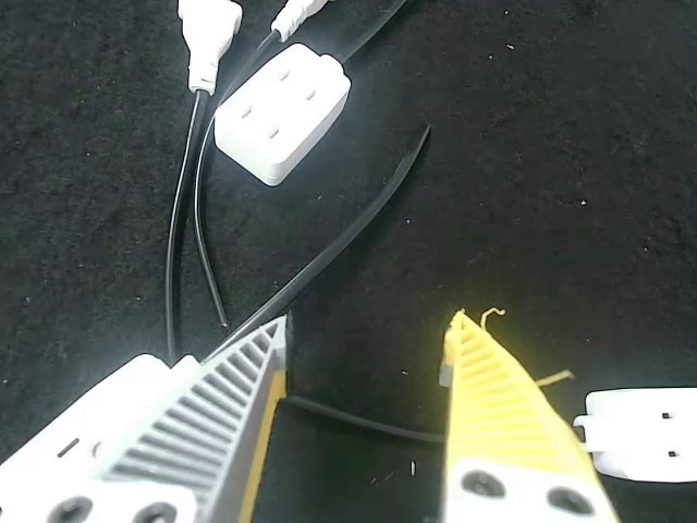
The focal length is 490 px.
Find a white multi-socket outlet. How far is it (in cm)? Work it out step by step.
Position in the image: (277, 117)
Edge pixels: (235, 160), (331, 56)
Size in the image = sqrt((331 - 235)^2 + (160 - 56)^2) = 142 px
Real size ≈ 5.4 cm
Depth = focal length * real size / size in the image = 490 * 5.4 / 142 = 18.6 cm
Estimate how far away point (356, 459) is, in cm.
15.6
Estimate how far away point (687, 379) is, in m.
0.186
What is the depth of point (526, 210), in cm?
20.0
